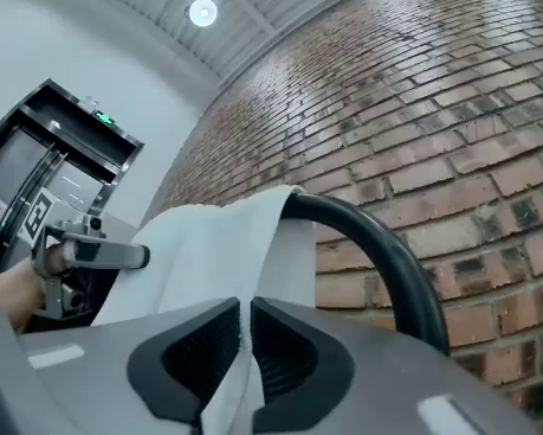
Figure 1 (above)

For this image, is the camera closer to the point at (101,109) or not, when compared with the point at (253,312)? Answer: no
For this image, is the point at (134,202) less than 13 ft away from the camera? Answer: yes
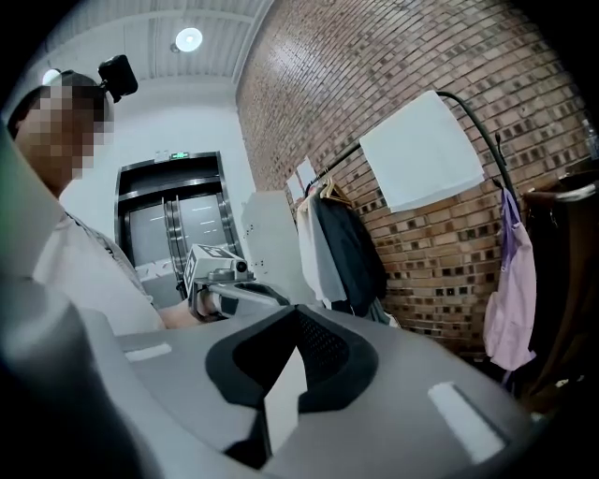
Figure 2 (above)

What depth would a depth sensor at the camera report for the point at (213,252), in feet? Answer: 0.8
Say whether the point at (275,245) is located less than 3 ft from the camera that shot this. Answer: no
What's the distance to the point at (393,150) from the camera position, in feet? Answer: 1.6
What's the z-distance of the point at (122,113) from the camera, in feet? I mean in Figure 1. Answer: 6.6
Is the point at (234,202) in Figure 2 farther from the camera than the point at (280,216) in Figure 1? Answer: yes
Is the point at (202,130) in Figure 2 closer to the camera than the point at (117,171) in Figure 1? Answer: no
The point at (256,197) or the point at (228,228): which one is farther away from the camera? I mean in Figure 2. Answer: point at (228,228)
